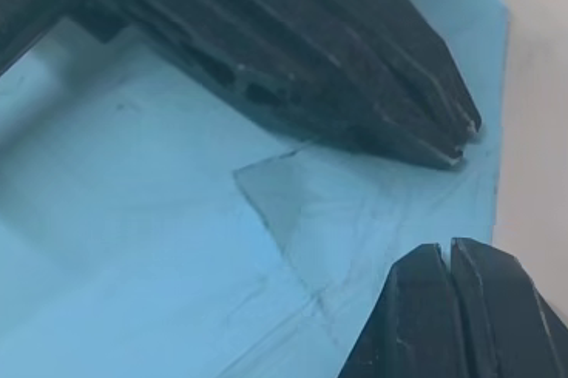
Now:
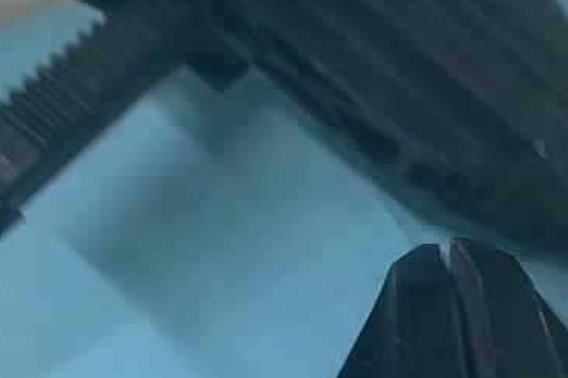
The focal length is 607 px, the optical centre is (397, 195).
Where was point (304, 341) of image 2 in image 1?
[168, 248]
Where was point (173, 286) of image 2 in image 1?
[59, 213]
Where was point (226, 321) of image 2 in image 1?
[102, 238]
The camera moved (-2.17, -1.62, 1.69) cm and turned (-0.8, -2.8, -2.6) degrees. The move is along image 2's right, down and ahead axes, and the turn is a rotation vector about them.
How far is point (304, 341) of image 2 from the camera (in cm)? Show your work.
Match in image 1: (168, 248)
Lens distortion: small
Corrected for the turn = (168, 248) rotated by (0.8, 2.8, 2.6) degrees = (200, 229)
Shift in y = 229 − 341 = -112 px
Pixels from centre = 229 − 195 = 34 px
Depth = (focal length × move down − pixels from centre × move ahead) / shift = (607 × (-1.62) − 34 × 1.69) / (-112) = (-983.34 − 57.46) / (-112) = -1040.8 / (-112) = 9.3 cm
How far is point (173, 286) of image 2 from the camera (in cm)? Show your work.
Match in image 1: (59, 213)
Lens distortion: small
Corrected for the turn = (59, 213) rotated by (0.8, 2.8, 2.6) degrees = (97, 190)
Shift in y = 190 − 286 = -96 px
Pixels from centre = 190 − 195 = -5 px
Depth = (focal length × move down − pixels from centre × move ahead) / shift = (607 × (-1.62) − (-5) × 1.69) / (-96) = (-983.34 − (-8.45)) / (-96) = -974.89 / (-96) = 10.2 cm
